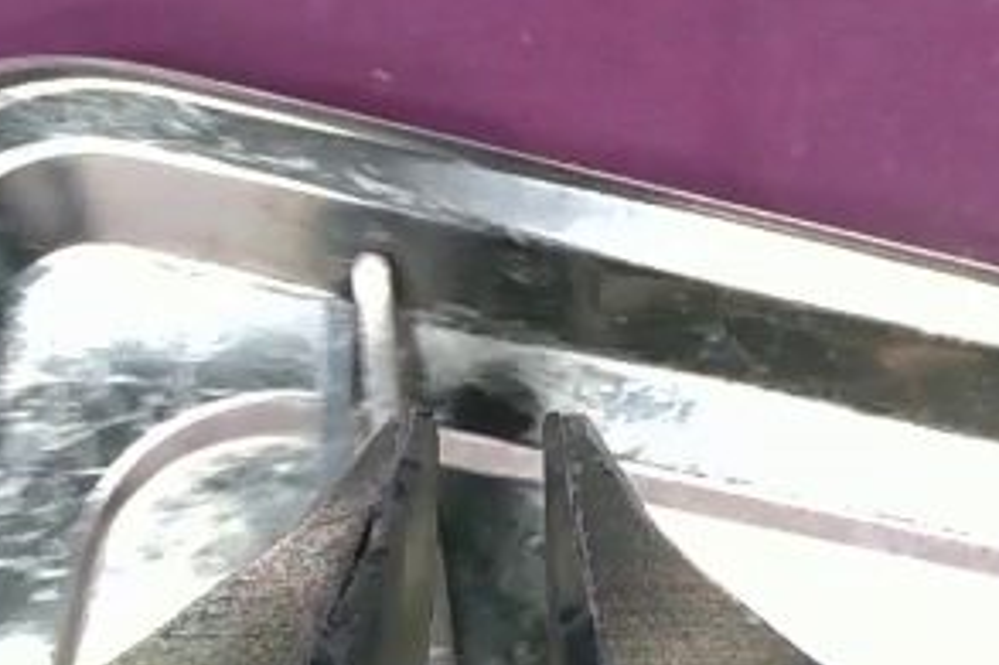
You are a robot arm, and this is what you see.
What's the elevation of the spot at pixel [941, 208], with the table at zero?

Around 0.00 metres.

